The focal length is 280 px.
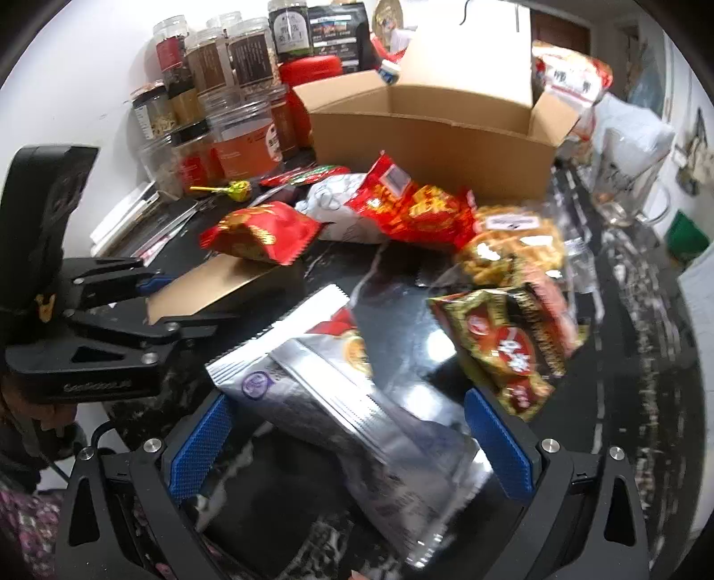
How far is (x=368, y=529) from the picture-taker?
0.09 metres

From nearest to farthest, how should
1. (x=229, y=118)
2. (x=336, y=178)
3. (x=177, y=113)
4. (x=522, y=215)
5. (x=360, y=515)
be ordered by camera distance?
(x=360, y=515) → (x=522, y=215) → (x=336, y=178) → (x=229, y=118) → (x=177, y=113)

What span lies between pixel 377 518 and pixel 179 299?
15.3cm

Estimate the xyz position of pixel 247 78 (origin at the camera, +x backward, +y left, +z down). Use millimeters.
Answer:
(-253, 137, -300)

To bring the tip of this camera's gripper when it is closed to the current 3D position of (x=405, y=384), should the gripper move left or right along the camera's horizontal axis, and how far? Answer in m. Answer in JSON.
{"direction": "right", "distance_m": 0.028}

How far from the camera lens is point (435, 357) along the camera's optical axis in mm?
148

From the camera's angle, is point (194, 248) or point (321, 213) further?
point (194, 248)

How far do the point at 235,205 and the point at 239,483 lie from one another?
0.946 feet

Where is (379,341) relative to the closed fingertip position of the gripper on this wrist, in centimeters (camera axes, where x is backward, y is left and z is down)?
(-3.0, -1.5, -1.5)

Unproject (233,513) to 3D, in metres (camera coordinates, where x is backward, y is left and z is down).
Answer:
(-0.101, 0.060, 0.107)

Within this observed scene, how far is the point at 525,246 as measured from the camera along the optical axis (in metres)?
0.15

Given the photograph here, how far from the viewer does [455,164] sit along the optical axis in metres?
0.20

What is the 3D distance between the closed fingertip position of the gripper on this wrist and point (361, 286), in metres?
0.08

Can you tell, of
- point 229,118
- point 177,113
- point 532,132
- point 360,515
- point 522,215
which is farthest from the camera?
point 177,113

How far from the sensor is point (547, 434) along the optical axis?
4.24 inches

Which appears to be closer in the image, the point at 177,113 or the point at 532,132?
the point at 532,132

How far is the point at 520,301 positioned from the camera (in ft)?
0.36

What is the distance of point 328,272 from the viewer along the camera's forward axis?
0.654 feet

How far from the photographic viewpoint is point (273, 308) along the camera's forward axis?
16.7 cm

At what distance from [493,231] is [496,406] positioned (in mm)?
129

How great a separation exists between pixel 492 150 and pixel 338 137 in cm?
14.3

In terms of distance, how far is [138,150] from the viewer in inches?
10.52

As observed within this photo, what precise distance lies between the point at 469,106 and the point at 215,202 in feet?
1.30

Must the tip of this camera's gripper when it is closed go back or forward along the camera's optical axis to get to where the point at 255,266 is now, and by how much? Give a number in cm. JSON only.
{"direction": "forward", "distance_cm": 2.3}

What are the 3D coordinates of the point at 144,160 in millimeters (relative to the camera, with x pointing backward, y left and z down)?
(-281, 309, -215)

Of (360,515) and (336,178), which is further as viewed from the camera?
(336,178)

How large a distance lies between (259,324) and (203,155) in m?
0.27
